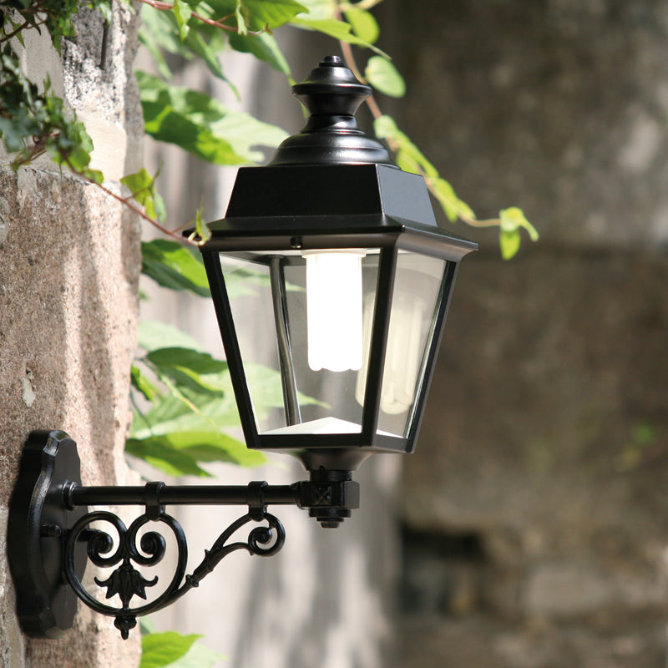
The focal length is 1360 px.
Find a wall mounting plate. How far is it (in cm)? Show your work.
Location: (43, 534)
Edge pixels: (42, 636), (45, 431)
Apparent size = sqrt((45 - 42)^2 + (636 - 431)^2) = 205 px
True size: about 17.8 cm
Depth = focal length * true size / apparent size = 1360 * 17.8 / 205 = 118.1 cm
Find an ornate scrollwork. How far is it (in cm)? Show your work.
Location: (152, 556)
Edge pixels: (67, 574), (284, 534)
Apparent size = sqrt((284 - 67)^2 + (574 - 534)^2) = 221 px
True size: about 19.7 cm
Depth = focal length * true size / apparent size = 1360 * 19.7 / 221 = 121.2 cm
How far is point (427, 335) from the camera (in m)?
1.199
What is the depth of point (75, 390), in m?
1.281
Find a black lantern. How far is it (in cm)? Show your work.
Location: (291, 341)
Edge pixels: (58, 633), (412, 178)
Apparent size = sqrt((412 - 58)^2 + (633 - 178)^2) = 576 px
True size: about 49.7 cm
Depth = focal length * true size / apparent size = 1360 * 49.7 / 576 = 117.3 cm
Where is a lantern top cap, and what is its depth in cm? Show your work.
Location: (331, 121)
Edge pixels: (330, 164), (332, 56)
Apparent size = sqrt((332 - 330)^2 + (164 - 56)^2) = 108 px
True size: about 9.5 cm
Depth = focal length * true size / apparent size = 1360 * 9.5 / 108 = 119.6 cm
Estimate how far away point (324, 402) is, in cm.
116.1
